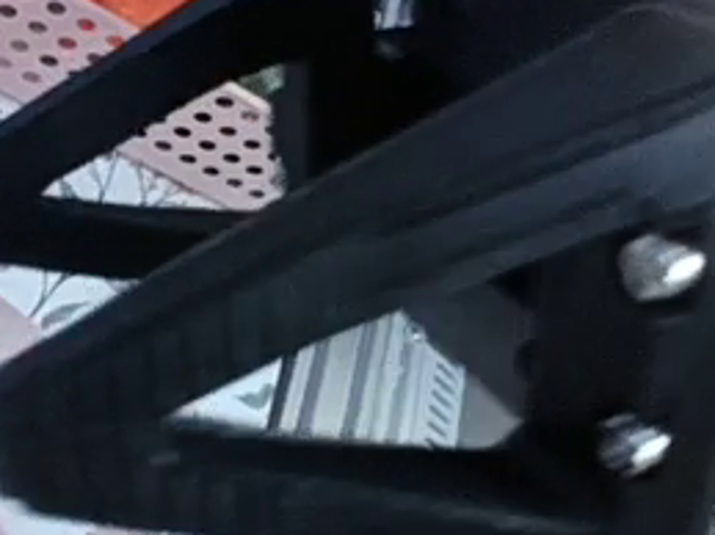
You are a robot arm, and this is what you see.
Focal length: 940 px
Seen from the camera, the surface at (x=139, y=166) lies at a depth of 454 mm.
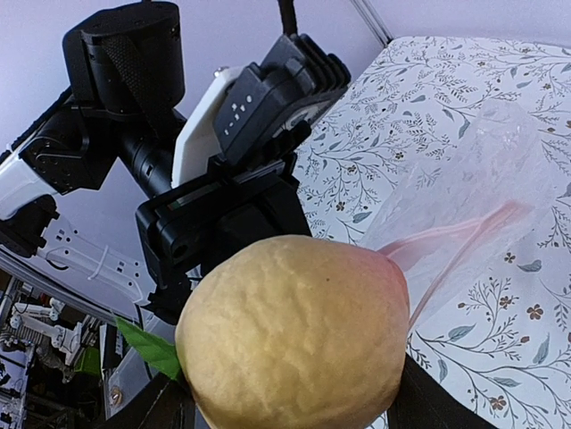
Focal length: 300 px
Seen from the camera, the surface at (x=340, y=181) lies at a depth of 519 mm.
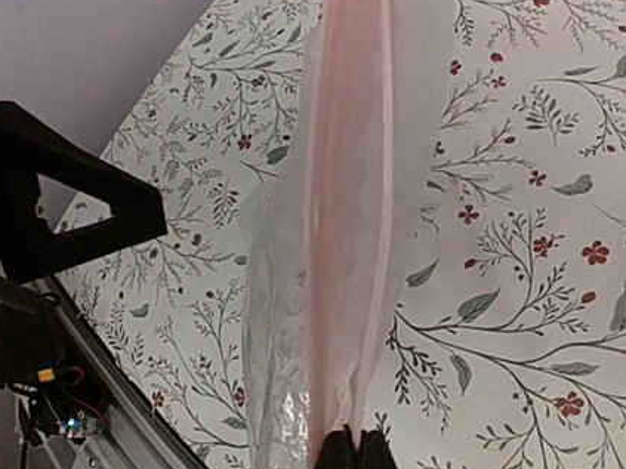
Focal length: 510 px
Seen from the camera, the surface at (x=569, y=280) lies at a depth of 287 mm.
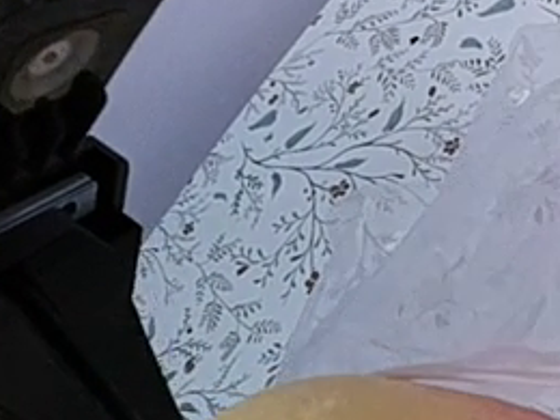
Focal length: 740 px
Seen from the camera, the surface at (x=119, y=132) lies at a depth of 677 mm.
